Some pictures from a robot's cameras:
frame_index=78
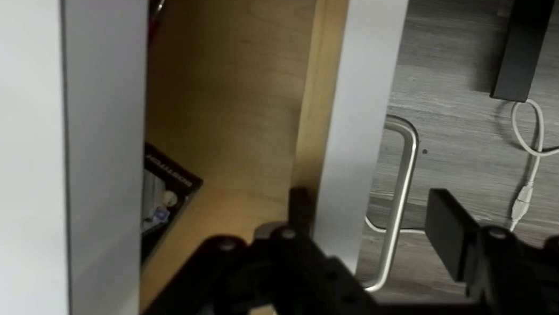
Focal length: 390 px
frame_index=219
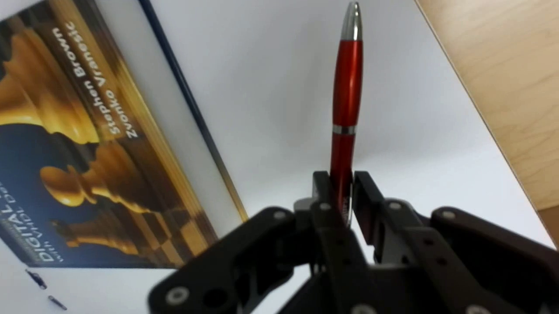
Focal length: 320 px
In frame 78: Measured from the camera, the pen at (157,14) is 238 mm away.
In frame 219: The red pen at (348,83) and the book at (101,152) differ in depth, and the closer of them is the red pen.
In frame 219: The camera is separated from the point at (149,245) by 239 mm.
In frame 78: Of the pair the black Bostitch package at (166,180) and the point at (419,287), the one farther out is the point at (419,287).
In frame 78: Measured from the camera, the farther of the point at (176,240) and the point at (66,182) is the point at (176,240).
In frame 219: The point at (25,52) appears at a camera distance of 174 mm.
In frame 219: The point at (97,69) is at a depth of 169 mm.
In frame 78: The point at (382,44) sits 115 mm from the camera.
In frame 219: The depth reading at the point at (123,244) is 247 mm.
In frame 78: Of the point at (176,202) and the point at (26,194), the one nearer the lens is the point at (26,194).
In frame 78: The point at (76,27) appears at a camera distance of 91 mm.
